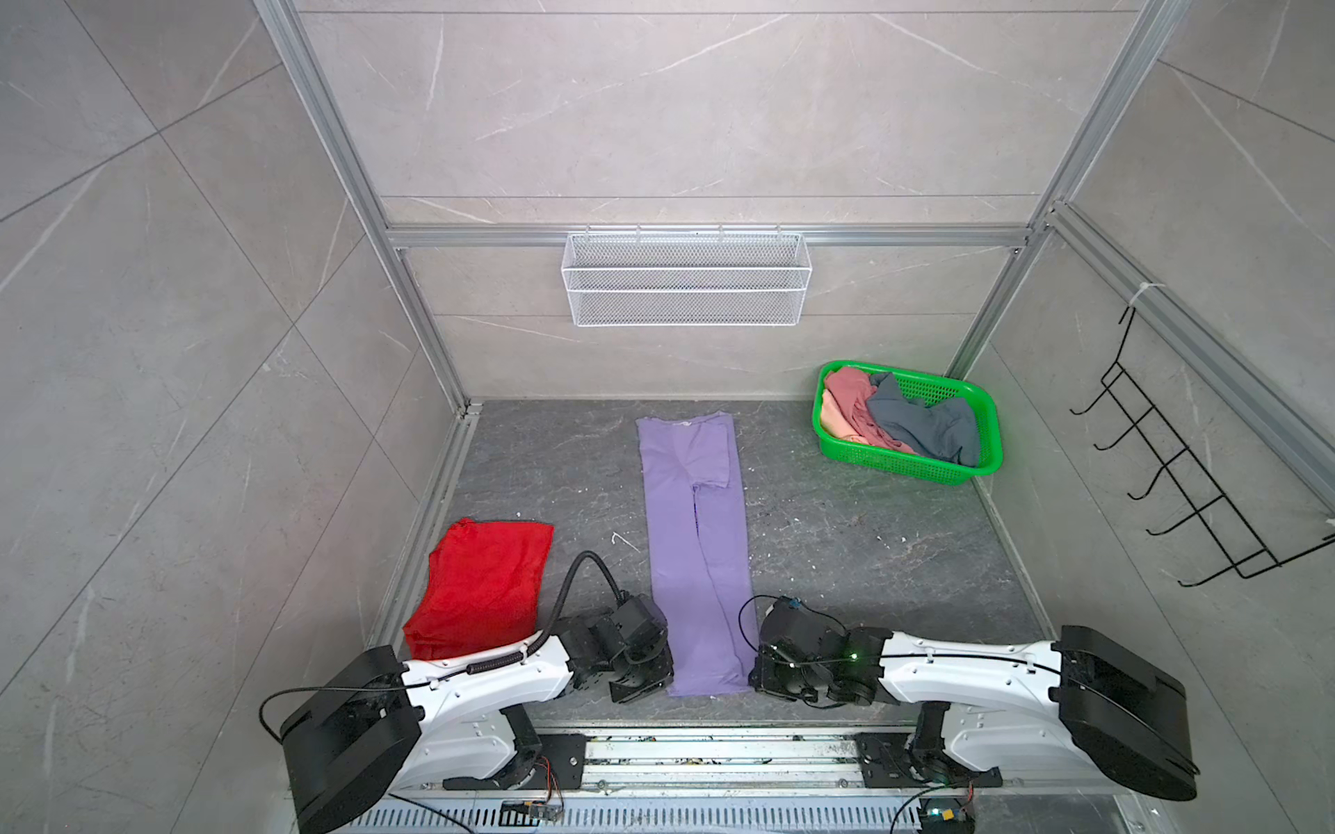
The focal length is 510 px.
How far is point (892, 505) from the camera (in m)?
1.045
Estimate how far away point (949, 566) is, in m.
0.956
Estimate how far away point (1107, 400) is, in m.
0.793
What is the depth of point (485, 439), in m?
1.159
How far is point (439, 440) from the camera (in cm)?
120.2
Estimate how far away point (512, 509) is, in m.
1.038
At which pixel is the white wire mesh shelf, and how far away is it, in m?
(609, 285), 0.895 m
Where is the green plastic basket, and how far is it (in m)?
(895, 422), 1.058 m
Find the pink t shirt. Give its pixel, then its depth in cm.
(846, 414), 105.9 cm
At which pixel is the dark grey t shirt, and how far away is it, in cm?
(948, 424), 109.0 cm
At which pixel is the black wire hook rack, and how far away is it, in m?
(1153, 432), 0.736 m
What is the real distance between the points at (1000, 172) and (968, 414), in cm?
46.6
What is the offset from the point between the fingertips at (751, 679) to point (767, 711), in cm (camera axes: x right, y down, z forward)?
2.3, 4.0, -2.3
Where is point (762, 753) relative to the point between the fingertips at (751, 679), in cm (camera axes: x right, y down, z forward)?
0.9, 8.6, -5.4
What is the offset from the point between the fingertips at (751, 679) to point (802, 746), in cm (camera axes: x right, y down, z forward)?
7.1, 7.6, -5.3
